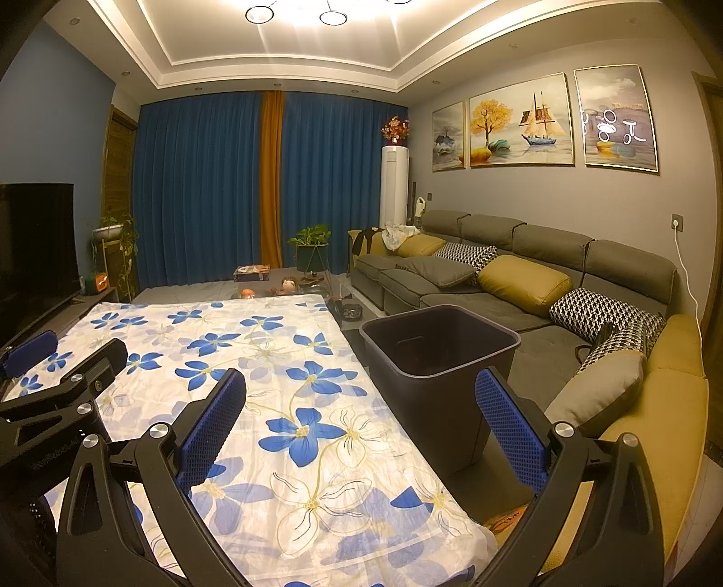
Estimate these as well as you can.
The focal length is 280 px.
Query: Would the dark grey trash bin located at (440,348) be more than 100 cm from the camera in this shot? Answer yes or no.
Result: no
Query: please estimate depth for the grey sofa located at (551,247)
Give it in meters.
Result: about 1.552 m
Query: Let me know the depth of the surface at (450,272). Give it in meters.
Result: about 1.914 m
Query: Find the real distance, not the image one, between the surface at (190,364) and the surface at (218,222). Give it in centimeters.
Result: about 310.9 cm
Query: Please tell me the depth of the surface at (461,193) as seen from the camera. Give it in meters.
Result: about 2.681 m
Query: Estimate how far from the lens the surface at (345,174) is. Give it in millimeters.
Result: about 3395 mm
